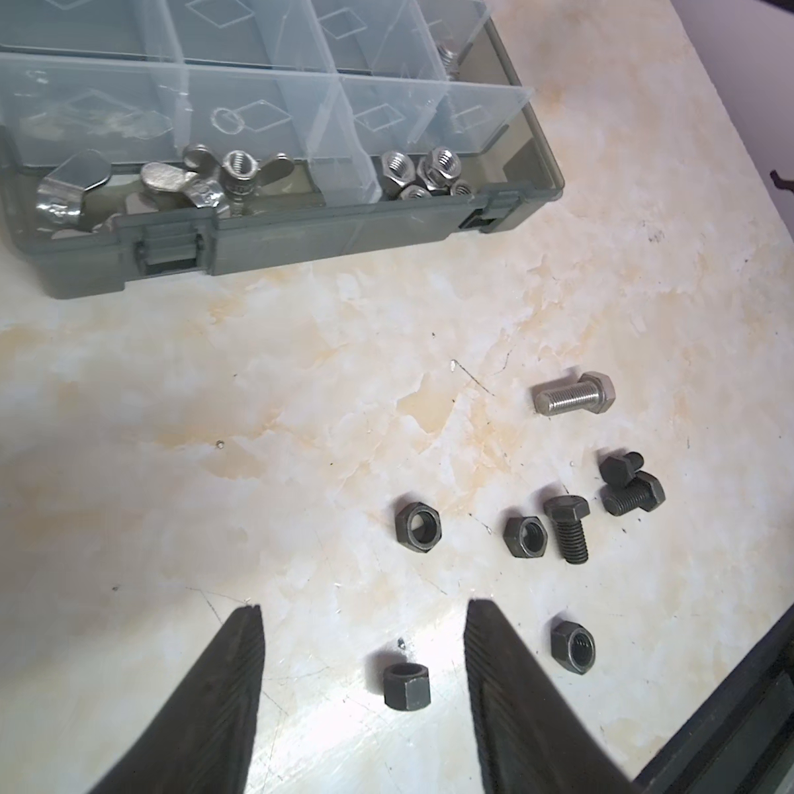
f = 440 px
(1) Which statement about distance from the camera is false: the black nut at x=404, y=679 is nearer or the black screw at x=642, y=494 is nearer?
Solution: the black screw is nearer
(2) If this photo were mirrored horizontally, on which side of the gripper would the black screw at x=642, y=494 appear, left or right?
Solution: left
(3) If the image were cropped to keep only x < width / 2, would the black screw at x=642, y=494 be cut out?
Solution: yes
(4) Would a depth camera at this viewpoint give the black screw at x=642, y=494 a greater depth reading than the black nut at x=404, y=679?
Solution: yes
